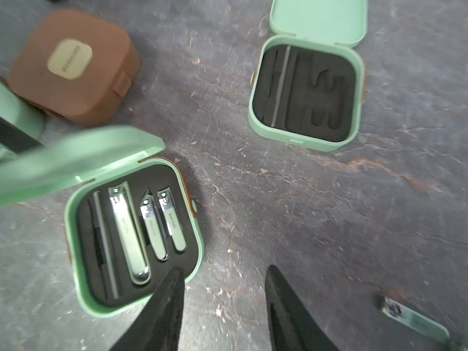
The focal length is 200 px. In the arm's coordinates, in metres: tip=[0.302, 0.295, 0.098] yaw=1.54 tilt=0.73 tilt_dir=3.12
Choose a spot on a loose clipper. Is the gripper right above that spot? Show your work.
Loose clipper: pixel (415, 322)
Spot straight below the gripper: (226, 257)
Gap right in the picture ≈ 0.162 m
Gap up in the picture ≈ -0.046 m
Picture right, in the arm's axes = (cos(yaw), sin(yaw)) = (cos(1.54), sin(1.54)) = (0.031, 1.000)
Picture up, in the arm's axes = (-sin(yaw), cos(yaw)) = (-1.000, 0.031)
Move = gap right × picture right + gap up × picture up = 0.162 × (0.031, 1.000) + (-0.046) × (-1.000, 0.031) = (0.051, 0.161) m
Target = tip + move = (0.302, 0.295) + (0.051, 0.161) = (0.353, 0.456) m
Distance to move = √(0.051² + 0.161²) = 0.169 m
Lined up (within 0.02 m)? 0.169 ≥ 0.02, so no
